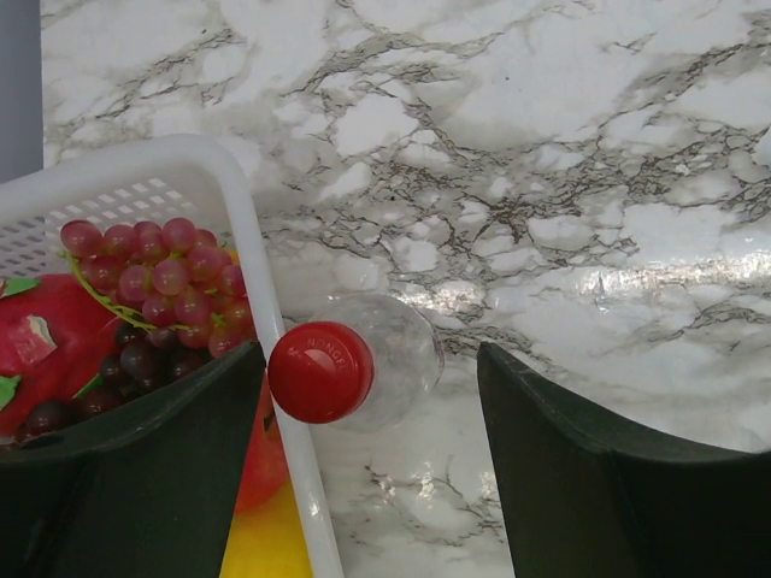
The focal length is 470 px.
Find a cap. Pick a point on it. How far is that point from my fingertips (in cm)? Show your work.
Where the fingertips would meet: at (368, 354), depth ≈ 14.9 cm
Cap: at (322, 364), depth ≈ 14.1 cm
Forward = object depth - fingertip depth = 14.1 - 14.9 = -0.8 cm
Right of the fingertips ≈ -1.3 cm
Down from the fingertips ≈ 0.2 cm
Distance = √(forward² + right² + down²) = √((-0.8)² + (-1.3)² + 0.2²) = 1.5 cm
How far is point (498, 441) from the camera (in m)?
0.12
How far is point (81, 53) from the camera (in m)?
0.37
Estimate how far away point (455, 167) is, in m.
0.32
